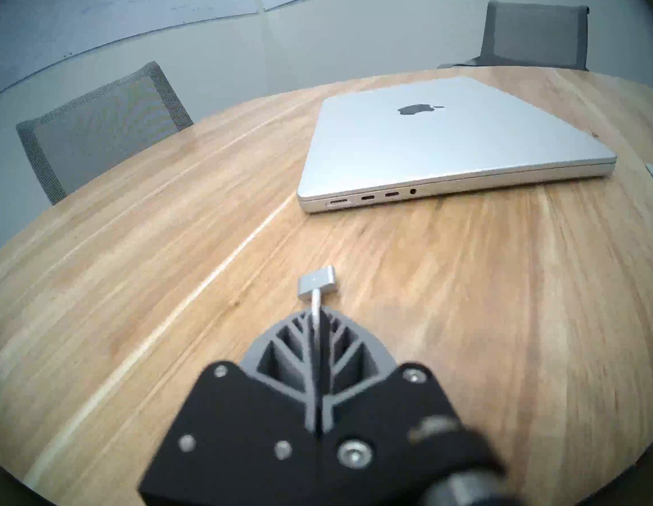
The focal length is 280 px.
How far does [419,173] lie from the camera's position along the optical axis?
170 mm

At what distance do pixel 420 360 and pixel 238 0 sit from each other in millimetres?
2829

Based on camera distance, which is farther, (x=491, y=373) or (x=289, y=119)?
(x=289, y=119)

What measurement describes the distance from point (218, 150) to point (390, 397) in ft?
1.32

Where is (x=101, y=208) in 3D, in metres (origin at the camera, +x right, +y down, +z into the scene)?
(-0.283, -0.055, 0.307)

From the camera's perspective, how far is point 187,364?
11.5 centimetres

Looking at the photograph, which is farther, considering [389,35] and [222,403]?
[389,35]

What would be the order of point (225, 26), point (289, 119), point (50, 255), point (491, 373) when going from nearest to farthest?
point (491, 373), point (50, 255), point (289, 119), point (225, 26)

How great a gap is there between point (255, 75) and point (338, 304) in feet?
8.70

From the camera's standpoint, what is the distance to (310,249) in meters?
0.16

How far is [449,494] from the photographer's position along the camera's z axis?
0.137 ft

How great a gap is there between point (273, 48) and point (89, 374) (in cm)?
289.3

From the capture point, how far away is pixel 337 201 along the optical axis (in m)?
0.18

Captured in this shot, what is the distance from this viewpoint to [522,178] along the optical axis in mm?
160

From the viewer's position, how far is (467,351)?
0.318 feet

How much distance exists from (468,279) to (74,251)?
32.8cm

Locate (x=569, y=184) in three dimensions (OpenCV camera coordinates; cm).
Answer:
(15.8, -4.3, 15.7)

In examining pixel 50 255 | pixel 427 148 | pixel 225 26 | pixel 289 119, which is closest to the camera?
pixel 427 148

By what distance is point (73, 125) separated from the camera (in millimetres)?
580

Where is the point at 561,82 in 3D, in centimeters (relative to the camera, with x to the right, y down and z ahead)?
(38.1, -26.9, 35.7)

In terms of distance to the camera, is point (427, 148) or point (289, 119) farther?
point (289, 119)

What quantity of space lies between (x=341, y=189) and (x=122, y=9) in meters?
2.09

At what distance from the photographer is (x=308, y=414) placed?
0.209 feet
